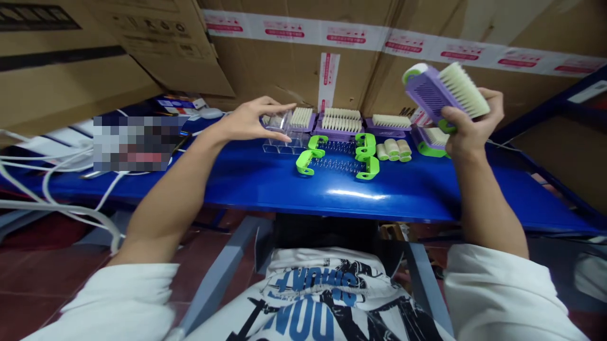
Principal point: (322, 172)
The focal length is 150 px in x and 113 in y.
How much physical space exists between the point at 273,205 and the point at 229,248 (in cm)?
24.2

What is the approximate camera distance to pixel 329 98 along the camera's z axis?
44.8 cm

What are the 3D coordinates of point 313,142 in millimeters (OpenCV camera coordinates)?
(-24, -103, 381)

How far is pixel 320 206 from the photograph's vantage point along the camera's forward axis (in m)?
0.296

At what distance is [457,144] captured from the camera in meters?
0.259

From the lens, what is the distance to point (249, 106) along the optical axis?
0.800 feet

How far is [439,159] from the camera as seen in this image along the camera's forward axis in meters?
0.416

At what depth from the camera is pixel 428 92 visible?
230 mm

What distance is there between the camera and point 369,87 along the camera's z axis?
0.406 meters

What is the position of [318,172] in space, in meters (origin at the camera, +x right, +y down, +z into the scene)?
(-0.011, -0.001, 0.345)

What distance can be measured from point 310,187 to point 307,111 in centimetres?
31.4

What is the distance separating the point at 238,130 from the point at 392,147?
0.341 meters

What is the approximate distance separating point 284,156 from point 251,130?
12.9 centimetres

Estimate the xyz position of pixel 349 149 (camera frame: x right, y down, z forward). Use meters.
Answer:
(0.071, -0.081, 0.392)

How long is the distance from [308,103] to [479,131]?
42.5 centimetres

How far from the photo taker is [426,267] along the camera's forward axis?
391mm

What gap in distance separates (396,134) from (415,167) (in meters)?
0.165

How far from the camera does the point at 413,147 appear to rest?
0.463 metres
